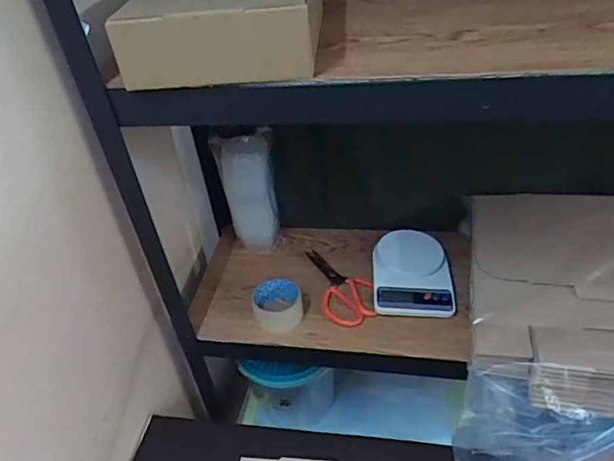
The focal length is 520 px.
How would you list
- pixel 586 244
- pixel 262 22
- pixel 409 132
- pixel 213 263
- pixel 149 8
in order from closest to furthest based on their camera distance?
1. pixel 262 22
2. pixel 409 132
3. pixel 149 8
4. pixel 586 244
5. pixel 213 263

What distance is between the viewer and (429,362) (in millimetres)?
805

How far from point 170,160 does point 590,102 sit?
2.207 ft

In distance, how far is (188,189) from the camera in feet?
3.261

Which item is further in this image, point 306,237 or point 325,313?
point 306,237

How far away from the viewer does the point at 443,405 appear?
1103 mm

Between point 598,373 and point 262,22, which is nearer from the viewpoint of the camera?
point 262,22

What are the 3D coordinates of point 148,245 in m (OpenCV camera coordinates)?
(-0.232, 0.022, 0.752)

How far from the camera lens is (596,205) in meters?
0.857

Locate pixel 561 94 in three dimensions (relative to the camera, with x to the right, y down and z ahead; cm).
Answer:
(23.6, -12.6, 49.9)

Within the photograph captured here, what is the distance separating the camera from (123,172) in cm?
67.0

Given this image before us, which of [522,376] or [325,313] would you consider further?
[325,313]

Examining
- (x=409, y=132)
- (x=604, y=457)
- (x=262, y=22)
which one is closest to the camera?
(x=262, y=22)

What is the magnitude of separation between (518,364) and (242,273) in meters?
0.504

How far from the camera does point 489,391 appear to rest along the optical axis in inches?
27.29

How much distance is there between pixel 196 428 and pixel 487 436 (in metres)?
0.417

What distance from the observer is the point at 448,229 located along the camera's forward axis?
1.015 m

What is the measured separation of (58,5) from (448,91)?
1.349 feet

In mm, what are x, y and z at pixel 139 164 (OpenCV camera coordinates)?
(-299, -117, 915)

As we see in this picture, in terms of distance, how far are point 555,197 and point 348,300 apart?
38.0 cm

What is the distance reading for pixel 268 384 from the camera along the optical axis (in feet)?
3.256

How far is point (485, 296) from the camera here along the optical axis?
0.762m

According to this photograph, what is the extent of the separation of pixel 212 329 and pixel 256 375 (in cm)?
16.6
